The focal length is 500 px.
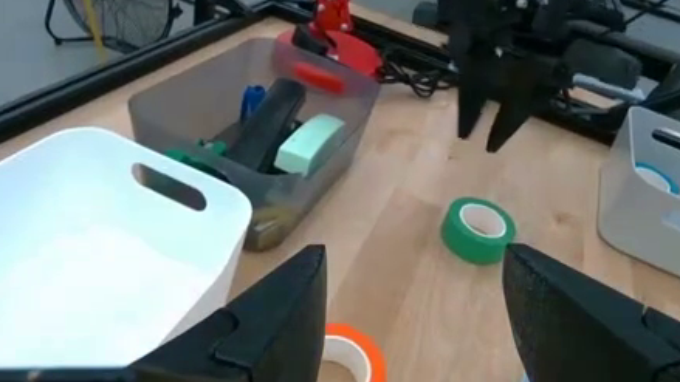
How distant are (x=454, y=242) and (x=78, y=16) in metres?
2.329

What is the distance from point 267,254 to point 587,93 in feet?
2.085

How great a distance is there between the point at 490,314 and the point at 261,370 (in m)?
0.353

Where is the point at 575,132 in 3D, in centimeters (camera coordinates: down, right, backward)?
(-8.1, 32.3, -66.6)

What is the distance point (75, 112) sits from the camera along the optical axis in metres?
0.475

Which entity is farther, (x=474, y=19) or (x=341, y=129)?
(x=341, y=129)

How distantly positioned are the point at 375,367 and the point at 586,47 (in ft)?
0.798

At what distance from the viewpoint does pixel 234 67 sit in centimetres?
47.6

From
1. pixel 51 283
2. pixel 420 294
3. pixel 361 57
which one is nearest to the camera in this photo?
pixel 51 283

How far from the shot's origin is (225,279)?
303 mm

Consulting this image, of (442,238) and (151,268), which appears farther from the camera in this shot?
(442,238)

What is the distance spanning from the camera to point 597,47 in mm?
311

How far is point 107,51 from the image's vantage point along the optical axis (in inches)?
89.05

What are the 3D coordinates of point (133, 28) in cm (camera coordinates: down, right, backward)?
(-70.3, -88.6, -218.0)

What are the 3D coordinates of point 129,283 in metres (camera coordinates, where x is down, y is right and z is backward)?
(0.061, -0.138, -0.340)

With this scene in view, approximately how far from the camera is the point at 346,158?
465mm

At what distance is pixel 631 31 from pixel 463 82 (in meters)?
0.708

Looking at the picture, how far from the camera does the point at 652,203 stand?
435 millimetres

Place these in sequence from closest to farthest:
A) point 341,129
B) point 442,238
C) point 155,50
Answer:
point 442,238, point 341,129, point 155,50

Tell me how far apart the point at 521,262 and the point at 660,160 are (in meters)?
0.602

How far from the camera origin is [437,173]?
1.705 ft

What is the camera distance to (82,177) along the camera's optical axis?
340 millimetres

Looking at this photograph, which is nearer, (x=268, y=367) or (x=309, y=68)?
(x=268, y=367)
